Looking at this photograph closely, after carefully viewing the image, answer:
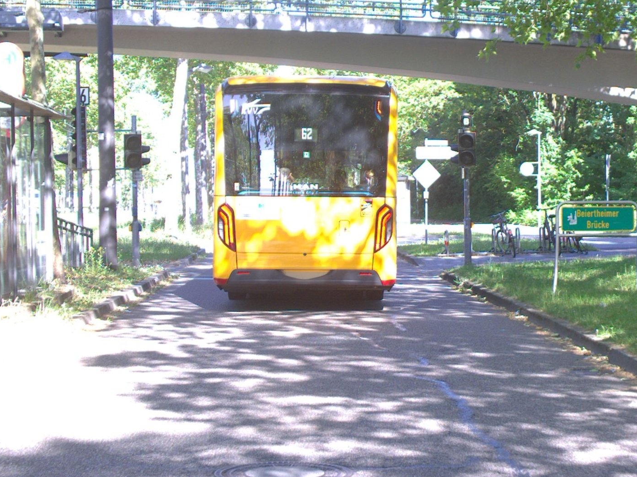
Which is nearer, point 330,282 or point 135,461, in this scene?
point 135,461

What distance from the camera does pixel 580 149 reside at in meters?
76.8

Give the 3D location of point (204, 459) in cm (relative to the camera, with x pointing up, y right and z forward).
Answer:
(-128, -66, 911)

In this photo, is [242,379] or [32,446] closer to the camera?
[32,446]

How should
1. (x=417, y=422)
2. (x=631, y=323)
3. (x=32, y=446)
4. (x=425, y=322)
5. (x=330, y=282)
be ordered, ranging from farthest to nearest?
(x=330, y=282), (x=425, y=322), (x=631, y=323), (x=417, y=422), (x=32, y=446)

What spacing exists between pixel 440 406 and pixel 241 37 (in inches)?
982

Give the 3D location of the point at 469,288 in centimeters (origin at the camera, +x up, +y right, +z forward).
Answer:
(-85, 257, 2655)

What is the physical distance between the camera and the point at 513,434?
10.2m

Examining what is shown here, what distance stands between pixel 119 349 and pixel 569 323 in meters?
5.30

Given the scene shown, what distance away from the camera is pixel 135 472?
8.77m

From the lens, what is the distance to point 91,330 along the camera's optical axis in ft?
58.5

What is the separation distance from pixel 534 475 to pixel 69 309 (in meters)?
10.3

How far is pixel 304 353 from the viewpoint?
609 inches

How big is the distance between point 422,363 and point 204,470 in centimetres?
600

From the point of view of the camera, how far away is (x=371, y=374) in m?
13.7

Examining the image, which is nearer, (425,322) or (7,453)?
(7,453)

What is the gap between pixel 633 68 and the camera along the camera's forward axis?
36.6 metres

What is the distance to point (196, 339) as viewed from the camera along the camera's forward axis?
55.9ft

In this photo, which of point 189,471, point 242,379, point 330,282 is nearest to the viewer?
point 189,471

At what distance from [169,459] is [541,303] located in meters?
12.4

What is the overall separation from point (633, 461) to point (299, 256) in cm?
1187

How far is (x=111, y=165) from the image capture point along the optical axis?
34.5 m

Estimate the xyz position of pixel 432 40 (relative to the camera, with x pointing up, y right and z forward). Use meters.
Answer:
(4.58, 2.66, 36.13)
